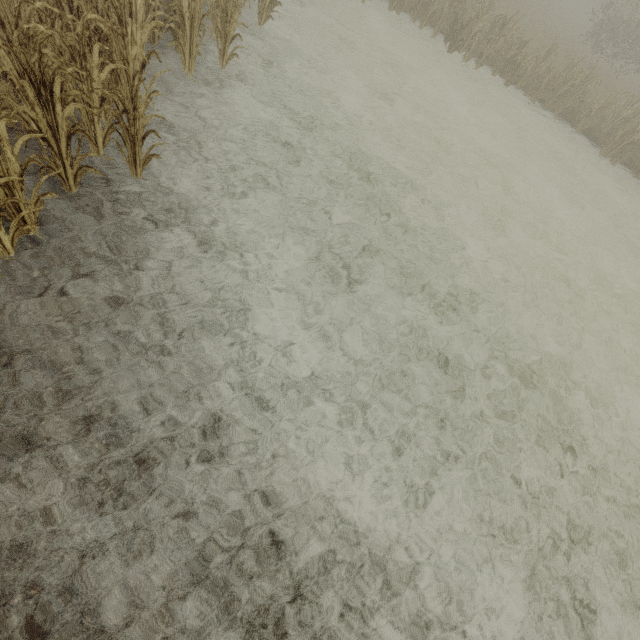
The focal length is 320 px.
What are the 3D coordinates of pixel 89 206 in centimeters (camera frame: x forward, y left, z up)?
(420, 302, 149)

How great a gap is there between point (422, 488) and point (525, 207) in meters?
9.54

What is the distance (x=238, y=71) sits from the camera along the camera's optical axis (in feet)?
23.7

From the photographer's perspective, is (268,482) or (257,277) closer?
(268,482)

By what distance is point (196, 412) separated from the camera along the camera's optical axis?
11.5 ft

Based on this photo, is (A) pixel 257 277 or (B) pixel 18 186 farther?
(A) pixel 257 277

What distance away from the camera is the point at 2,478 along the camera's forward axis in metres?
2.68

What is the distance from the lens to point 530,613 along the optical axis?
3.79 meters

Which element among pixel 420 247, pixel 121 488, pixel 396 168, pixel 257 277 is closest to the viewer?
pixel 121 488

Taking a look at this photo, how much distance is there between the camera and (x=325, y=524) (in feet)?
11.3

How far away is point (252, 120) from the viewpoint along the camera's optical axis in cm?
653

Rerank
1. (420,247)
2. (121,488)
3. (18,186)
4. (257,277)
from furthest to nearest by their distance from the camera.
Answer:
(420,247) → (257,277) → (18,186) → (121,488)

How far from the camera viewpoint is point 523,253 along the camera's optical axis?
8.33 m

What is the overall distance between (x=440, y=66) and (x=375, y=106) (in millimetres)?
7016

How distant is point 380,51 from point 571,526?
14.7 meters

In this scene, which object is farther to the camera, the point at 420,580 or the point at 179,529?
the point at 420,580

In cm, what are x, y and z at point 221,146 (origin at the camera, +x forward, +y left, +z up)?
(577, 177, 313)

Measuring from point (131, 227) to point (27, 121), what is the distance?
1.73 meters

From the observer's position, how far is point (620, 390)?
6848mm

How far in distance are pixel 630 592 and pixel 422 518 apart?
3.42 metres

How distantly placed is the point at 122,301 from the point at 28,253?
1.12 metres

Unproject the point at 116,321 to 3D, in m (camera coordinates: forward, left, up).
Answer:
(3.63, 2.31, -0.02)

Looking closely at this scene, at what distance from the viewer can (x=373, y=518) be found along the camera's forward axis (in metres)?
3.65
